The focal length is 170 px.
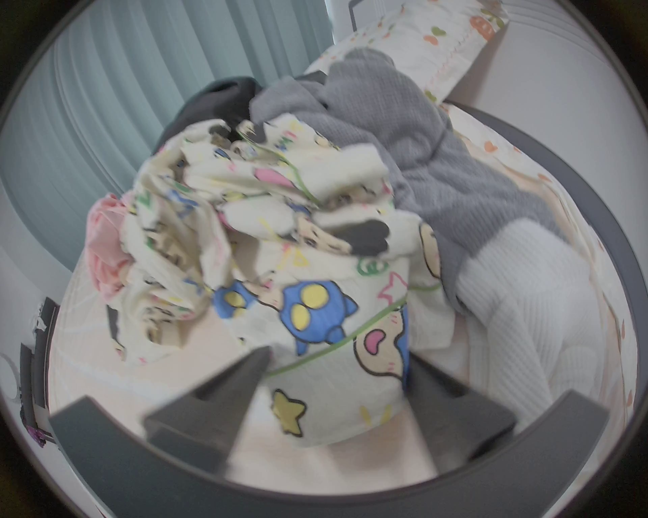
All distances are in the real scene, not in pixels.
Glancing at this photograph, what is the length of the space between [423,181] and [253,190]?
11.9cm

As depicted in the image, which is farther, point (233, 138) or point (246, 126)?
point (233, 138)

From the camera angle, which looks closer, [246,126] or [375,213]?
[375,213]

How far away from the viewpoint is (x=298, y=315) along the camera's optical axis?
8.8cm

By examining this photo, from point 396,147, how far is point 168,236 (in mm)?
170

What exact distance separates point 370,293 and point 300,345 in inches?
1.77

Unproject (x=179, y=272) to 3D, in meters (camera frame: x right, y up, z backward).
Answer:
(-0.090, -0.008, -0.090)

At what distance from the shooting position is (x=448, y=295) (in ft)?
0.282

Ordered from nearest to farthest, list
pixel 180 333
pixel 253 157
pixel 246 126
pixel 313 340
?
pixel 313 340
pixel 180 333
pixel 246 126
pixel 253 157

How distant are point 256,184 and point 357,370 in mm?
114

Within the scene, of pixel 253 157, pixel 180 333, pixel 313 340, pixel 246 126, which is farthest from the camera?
pixel 253 157

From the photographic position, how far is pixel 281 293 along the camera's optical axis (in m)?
0.094

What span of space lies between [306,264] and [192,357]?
0.105 m

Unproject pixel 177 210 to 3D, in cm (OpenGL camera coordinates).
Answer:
(-8.6, 2.9, -8.2)

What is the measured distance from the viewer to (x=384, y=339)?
0.077 metres

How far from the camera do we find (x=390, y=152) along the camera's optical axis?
4.77 inches

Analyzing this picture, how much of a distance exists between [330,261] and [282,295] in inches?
1.30

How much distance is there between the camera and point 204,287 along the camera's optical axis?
4.16 inches

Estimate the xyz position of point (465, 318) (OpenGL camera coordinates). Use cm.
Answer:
(8.1, -3.4, -8.0)

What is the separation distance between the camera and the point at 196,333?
10.4cm

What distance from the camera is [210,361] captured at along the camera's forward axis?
0.091 m

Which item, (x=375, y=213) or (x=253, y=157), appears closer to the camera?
(x=375, y=213)

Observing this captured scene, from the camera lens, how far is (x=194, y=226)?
0.299 feet
